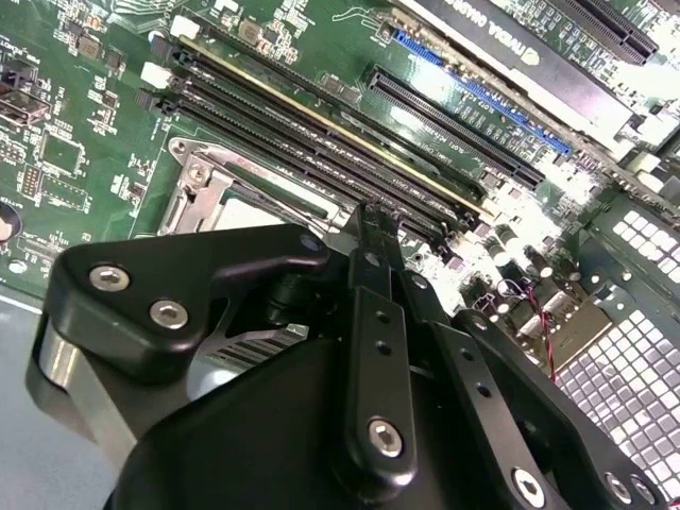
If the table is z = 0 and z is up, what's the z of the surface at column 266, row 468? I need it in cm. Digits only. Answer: 14.6
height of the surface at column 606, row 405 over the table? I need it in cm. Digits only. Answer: 6.4
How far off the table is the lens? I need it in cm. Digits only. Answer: 18.2
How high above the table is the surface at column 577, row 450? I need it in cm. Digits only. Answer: 13.3
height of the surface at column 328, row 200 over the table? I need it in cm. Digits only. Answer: 0.0
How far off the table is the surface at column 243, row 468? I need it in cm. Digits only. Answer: 14.6
